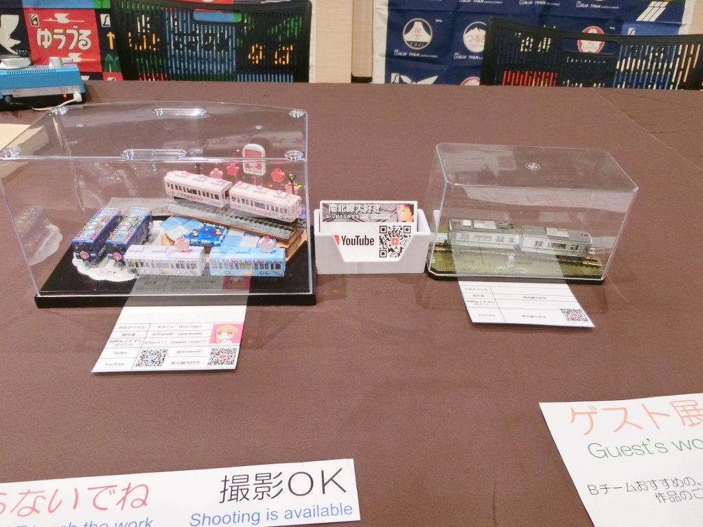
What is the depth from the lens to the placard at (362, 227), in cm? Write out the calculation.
Edge pixels: (319, 230), (416, 230)
Physical size across the view: about 9.1 cm
Size in the image = 416 - 319 = 97 px
Focal length: about 510 px
Depth = focal length * physical size / size in the image = 510 * 9.1 / 97 = 47.8 cm
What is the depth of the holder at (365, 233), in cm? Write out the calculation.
Edge pixels: (313, 233), (430, 233)
Physical size across the view: about 10.7 cm
Size in the image = 430 - 313 = 117 px
Depth = focal length * physical size / size in the image = 510 * 10.7 / 117 = 46.6 cm
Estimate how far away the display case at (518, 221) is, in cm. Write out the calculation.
Edge pixels: (424, 208), (628, 216)
Physical size across the view: about 18.5 cm
Size in the image = sqrt((628 - 424)^2 + (216 - 208)^2) = 204 px
Depth = focal length * physical size / size in the image = 510 * 18.5 / 204 = 46.2 cm
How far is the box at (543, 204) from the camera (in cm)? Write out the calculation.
Edge pixels: (424, 208), (628, 216)
Physical size across the view: about 18.5 cm
Size in the image = sqrt((628 - 424)^2 + (216 - 208)^2) = 204 px
Depth = focal length * physical size / size in the image = 510 * 18.5 / 204 = 46.2 cm
